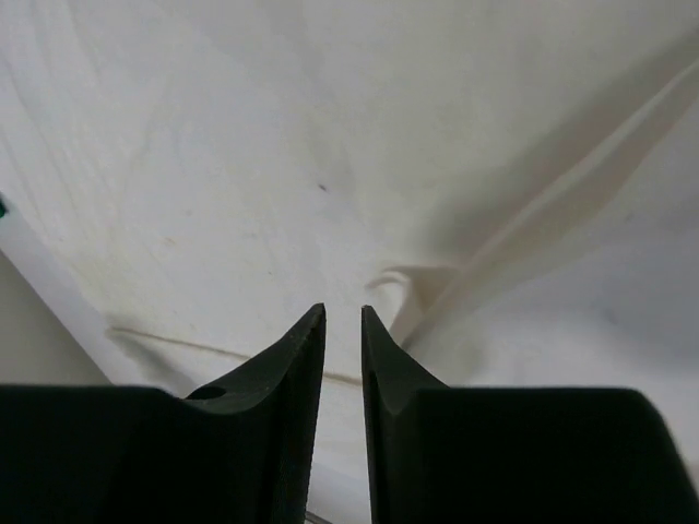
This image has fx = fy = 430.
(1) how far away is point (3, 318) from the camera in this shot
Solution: roughly 25.3 in
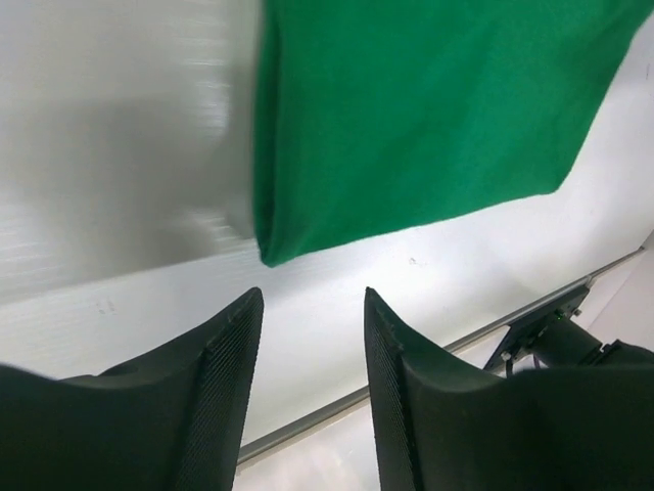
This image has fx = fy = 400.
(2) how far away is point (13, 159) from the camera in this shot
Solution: roughly 4.0 in
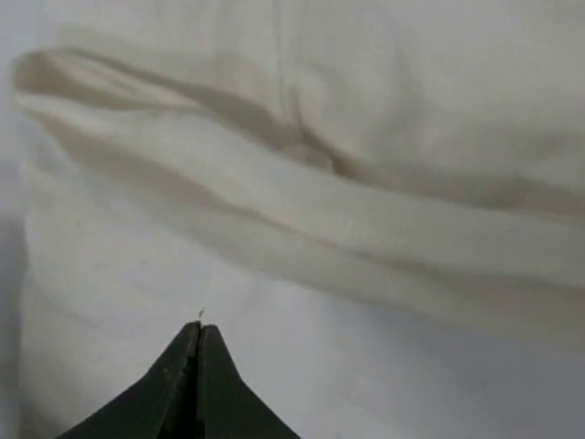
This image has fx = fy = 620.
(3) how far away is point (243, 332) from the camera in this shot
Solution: roughly 9.0 in
